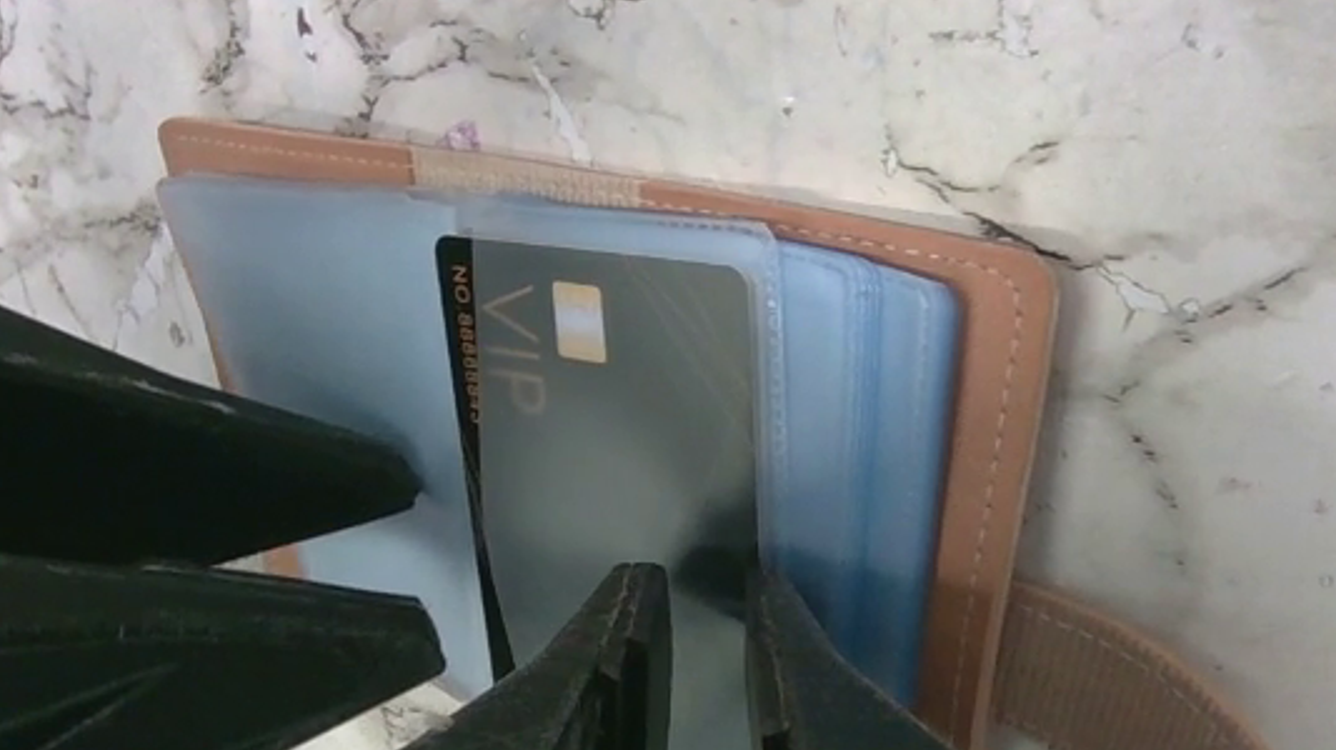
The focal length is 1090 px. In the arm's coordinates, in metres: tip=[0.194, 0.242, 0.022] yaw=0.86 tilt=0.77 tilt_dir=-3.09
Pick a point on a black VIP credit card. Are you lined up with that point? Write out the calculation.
Black VIP credit card: pixel (601, 341)
Where the gripper would land if lowered vertically: (740, 569)
Error right in the image ≈ -0.021 m
Error up in the image ≈ 0.031 m
Image right, in the arm's axes = (cos(yaw), sin(yaw)) = (cos(0.86), sin(0.86)) = (0.652, 0.758)
Image up, in the arm's axes = (-sin(yaw), cos(yaw)) = (-0.758, 0.652)
Move = error right × image right + error up × image up = -0.021 × (0.652, 0.758) + 0.031 × (-0.758, 0.652) = (-0.037, 0.004) m
New position = tip + move = (0.194, 0.242) + (-0.037, 0.004) = (0.157, 0.246) m
Distance to move = √((-0.037)² + 0.004²) = 0.037 m
Lined up (within 0.02 m)? 0.037 ≥ 0.02, so no
